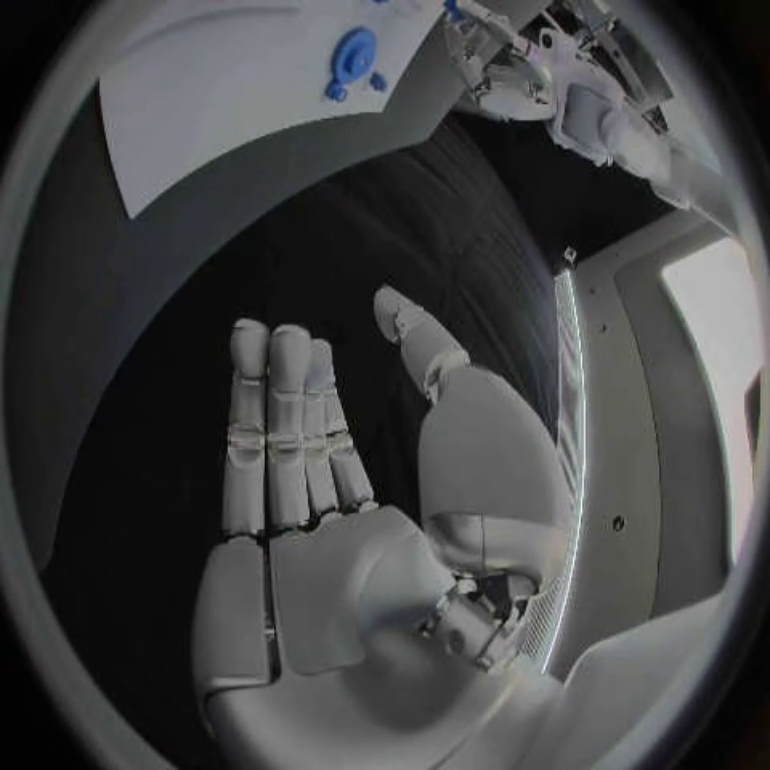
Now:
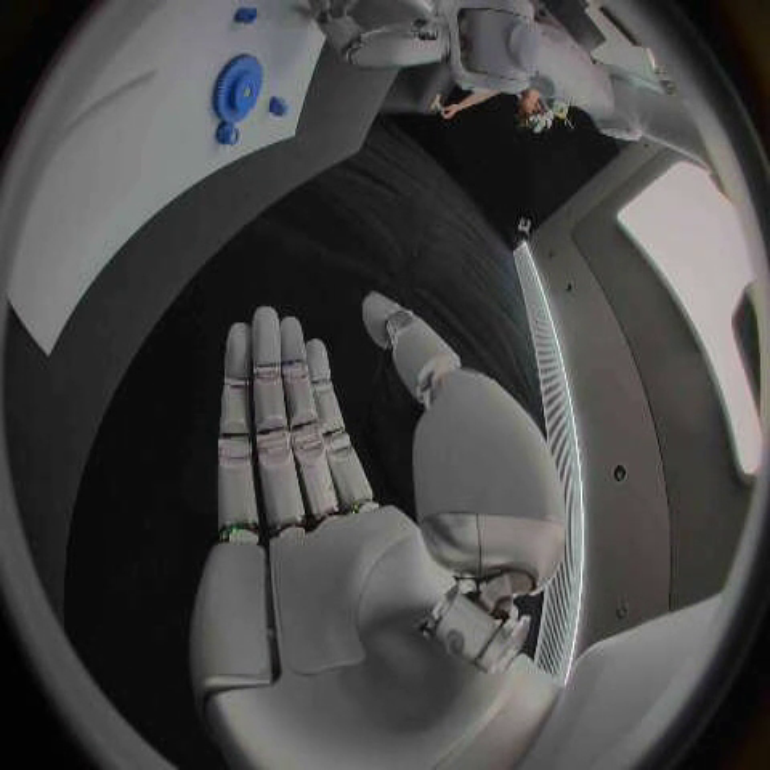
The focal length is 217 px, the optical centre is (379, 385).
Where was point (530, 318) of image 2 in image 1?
[560, 347]
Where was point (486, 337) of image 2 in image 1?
[516, 352]
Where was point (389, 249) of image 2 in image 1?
[438, 241]
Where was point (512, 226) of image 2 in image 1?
[558, 253]
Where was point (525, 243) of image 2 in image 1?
[568, 272]
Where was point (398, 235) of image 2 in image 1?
[448, 229]
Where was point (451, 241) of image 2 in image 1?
[497, 250]
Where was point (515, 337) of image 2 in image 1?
[543, 361]
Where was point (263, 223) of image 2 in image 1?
[323, 185]
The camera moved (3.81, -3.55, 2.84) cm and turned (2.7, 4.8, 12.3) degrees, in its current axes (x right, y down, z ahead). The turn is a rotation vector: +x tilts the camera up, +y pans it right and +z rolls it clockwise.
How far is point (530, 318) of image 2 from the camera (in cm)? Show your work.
Same point in image 1: (560, 347)
Lens distortion: too large to triangulate
Depth by eye: about 183.1 cm
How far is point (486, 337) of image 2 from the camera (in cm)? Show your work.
Same point in image 1: (516, 352)
Lens distortion: too large to triangulate
Depth by eye: about 118.3 cm
